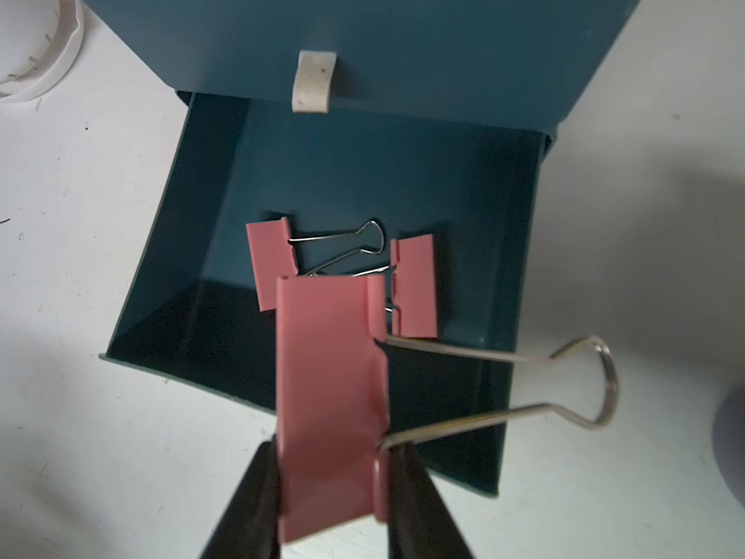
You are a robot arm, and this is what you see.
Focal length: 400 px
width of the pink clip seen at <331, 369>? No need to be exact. 1 inch.
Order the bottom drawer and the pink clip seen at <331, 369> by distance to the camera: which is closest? The pink clip.
